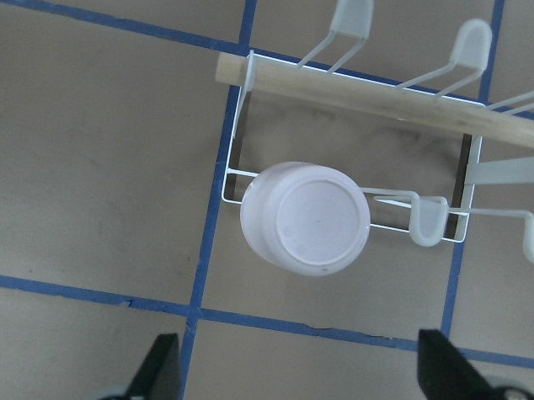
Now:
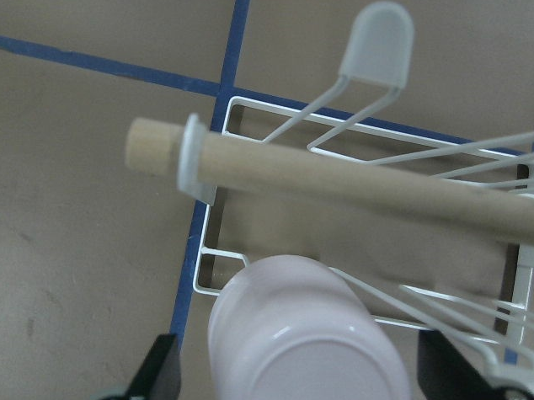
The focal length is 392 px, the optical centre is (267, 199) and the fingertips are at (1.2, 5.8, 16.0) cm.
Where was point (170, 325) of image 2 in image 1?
[204, 228]
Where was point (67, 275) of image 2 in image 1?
[126, 191]
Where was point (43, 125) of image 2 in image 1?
[104, 76]
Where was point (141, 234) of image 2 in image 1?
[180, 161]
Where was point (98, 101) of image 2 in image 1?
[145, 57]
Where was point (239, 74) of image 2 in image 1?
[253, 36]
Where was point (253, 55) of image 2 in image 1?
[264, 21]
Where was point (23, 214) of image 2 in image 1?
[90, 145]
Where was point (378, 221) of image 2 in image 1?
[358, 148]
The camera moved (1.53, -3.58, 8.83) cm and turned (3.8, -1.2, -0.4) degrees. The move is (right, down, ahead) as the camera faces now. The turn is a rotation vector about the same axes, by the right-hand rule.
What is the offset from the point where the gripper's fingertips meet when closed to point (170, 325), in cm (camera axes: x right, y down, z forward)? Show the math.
Match in image 1: (204, 228)
Lens distortion: small
With the camera's turn undone = (204, 228) rotated by (-3.8, 1.2, 0.4) degrees = (212, 254)
Parallax in y = 254 − 325 = -71 px
Pixels from centre = 254 − 199 = 55 px
Depth = (focal length × move down − pixels from centre × move ahead) ÷ parallax = (392 × (-3.58) − 55 × 8.83) ÷ (-71) = (-1403.36 − 485.65) ÷ (-71) = -1889.01 ÷ (-71) = 26.6 cm
Right of the camera = (x − centre x) × depth ÷ focal length = (170 − 267) × 26.6 ÷ 392 = -6.6 cm
Down from the camera = (y − centre y) × depth ÷ focal length = (325 − 199) × 26.6 ÷ 392 = 8.6 cm
From the fingertips = (right, down, depth) − fingertips = (-6.6, 8.6, 26.6) − (1.2, 5.8, 16.0) = (-7.8, 2.8, 10.6) cm
Between the fingers? no
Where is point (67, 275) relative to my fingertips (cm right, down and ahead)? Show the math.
Match in image 1: (126, 191)
Lens distortion: small
With the camera's turn undone = (126, 191) rotated by (-3.8, 1.2, 0.4) degrees = (135, 216)
Parallax in x = 135 − 67 = 68 px
Pixels from centre = 135 − 267 = -132 px
Depth = (focal length × move right − pixels from centre × move ahead) ÷ parallax = (392 × 1.53 − (-132) × 8.83) ÷ 68 = (599.76 − (-1165.56)) ÷ 68 = 1765.32 ÷ 68 = 26.0 cm
Right of the camera = (x − centre x) × depth ÷ focal length = (67 − 267) × 26.0 ÷ 392 = -13.3 cm
Down from the camera = (y − centre y) × depth ÷ focal length = (275 − 199) × 26.0 ÷ 392 = 5.0 cm
From the fingertips = (right, down, depth) − fingertips = (-13.3, 5.0, 26.0) − (1.2, 5.8, 16.0) = (-14.5, -0.8, 10.0) cm
Between the fingers? no
